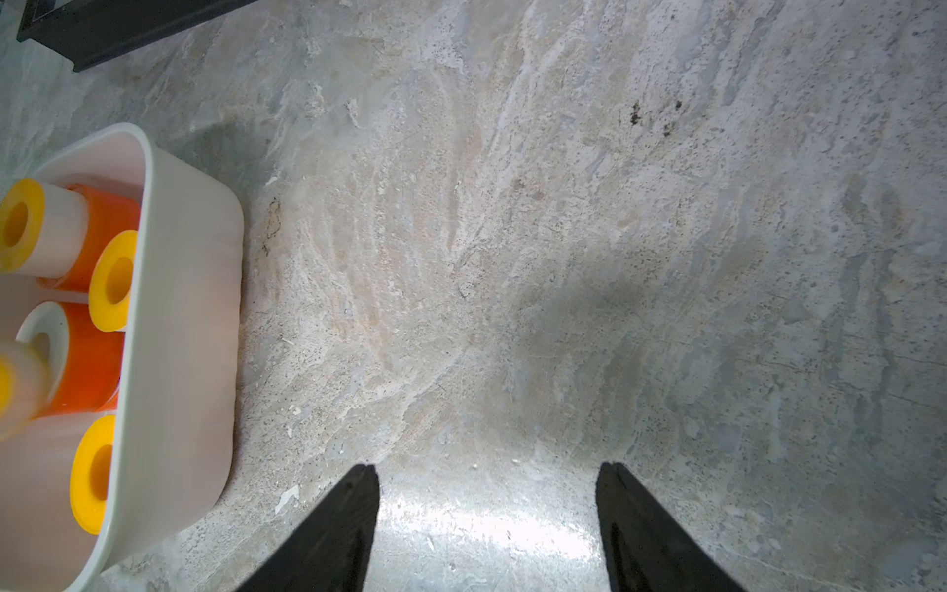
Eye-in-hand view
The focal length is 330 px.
tcp to the orange spool seen at (x=113, y=210) along the approach axis, how far 6.1 in
how should the end effector move to reach the yellow-and-white roll seen at (x=110, y=286), relative to itself left: 9.0 in / up: 0.0 in / forward: 4.7 in
Does the orange spool seen at (x=113, y=210) sit on the left-hand side of the gripper in this picture? yep
Where is the orange spool seen at (x=113, y=210) vertically relative to where my hand is pointing, in the wrist camera image? up: 1.4 in
